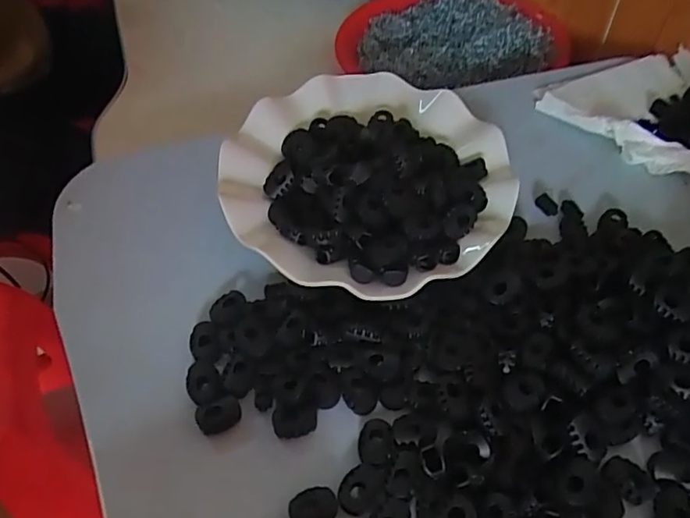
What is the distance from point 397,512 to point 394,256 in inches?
4.87

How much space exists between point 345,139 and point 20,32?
0.627 m

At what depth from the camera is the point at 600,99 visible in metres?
0.413

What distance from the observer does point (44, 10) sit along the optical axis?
85.6 centimetres

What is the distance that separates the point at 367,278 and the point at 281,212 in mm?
74

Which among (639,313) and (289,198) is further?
(289,198)

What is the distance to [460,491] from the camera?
0.245 meters

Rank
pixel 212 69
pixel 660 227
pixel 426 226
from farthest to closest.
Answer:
1. pixel 212 69
2. pixel 660 227
3. pixel 426 226

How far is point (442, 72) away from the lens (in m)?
0.521

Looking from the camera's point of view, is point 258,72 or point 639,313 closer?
point 639,313

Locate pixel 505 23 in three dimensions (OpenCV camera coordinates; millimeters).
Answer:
(148, -217, 523)

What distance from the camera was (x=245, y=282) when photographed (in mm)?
336

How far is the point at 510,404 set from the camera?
27.0cm

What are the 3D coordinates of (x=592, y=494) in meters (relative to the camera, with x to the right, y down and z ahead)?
(0.107, 0.102, 0.246)

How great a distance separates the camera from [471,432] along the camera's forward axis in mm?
264

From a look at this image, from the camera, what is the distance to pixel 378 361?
28.6 centimetres

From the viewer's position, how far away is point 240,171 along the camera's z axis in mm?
364

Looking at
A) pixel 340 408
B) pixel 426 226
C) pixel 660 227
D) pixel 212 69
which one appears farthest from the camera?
pixel 212 69

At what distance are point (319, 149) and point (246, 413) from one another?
0.555 feet

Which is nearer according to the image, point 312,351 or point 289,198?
point 312,351

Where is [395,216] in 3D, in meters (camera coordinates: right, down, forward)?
(0.028, -0.023, 0.312)

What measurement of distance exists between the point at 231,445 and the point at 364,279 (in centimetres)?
10.7

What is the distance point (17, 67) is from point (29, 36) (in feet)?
0.156
